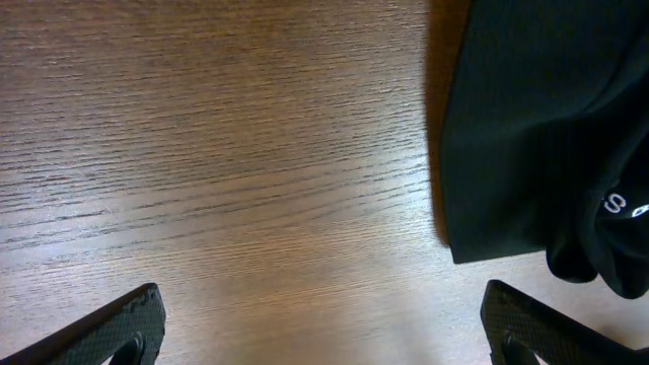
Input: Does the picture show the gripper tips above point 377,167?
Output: No.
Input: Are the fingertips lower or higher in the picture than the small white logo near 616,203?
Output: The fingertips are lower in the picture.
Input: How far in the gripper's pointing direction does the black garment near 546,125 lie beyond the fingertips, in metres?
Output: Looks like 0.075 m.
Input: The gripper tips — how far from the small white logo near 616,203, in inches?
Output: Around 5.7 in to the small white logo near 616,203.
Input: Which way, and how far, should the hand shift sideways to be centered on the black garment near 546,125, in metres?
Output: Something like 0.101 m to the right.
